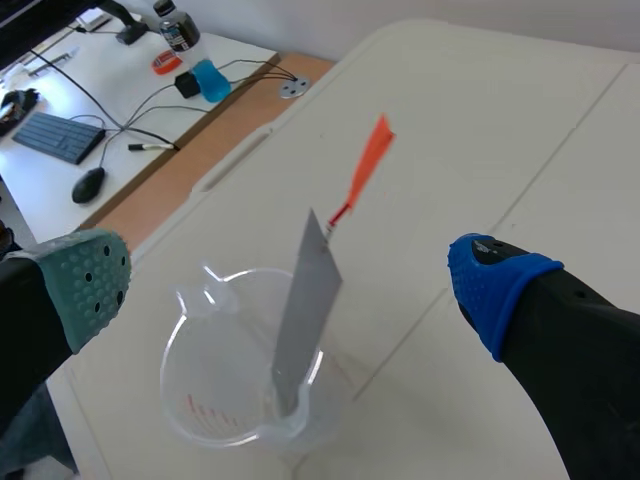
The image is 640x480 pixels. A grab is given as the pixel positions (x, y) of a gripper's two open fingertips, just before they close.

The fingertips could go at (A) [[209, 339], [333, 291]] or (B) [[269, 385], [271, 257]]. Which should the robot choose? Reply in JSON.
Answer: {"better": "B", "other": "too_narrow"}

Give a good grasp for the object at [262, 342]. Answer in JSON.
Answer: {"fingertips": [[255, 398], [272, 259]]}

